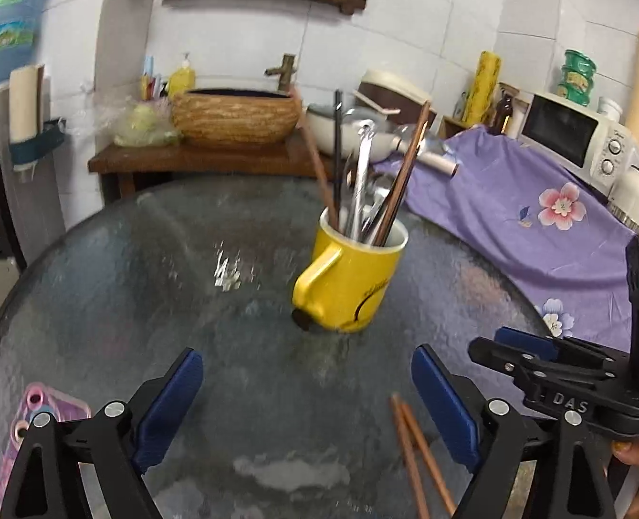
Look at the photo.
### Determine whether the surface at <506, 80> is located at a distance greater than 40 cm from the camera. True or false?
True.

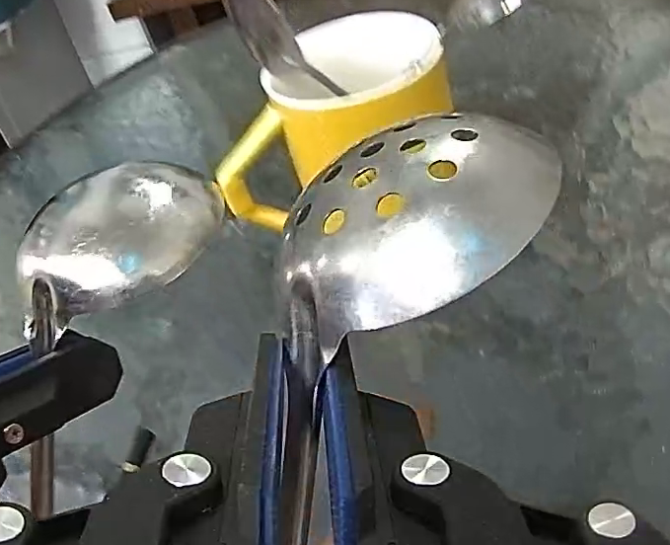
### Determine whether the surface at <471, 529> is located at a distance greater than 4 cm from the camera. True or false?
True.

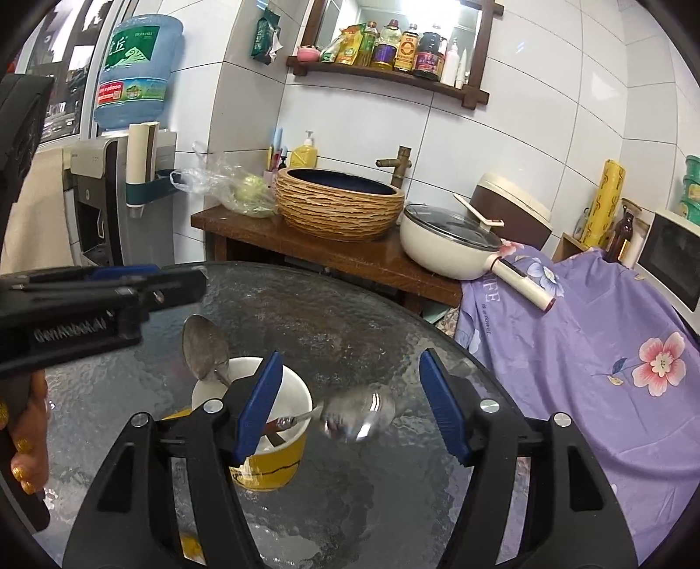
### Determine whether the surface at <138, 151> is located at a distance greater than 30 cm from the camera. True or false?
True.

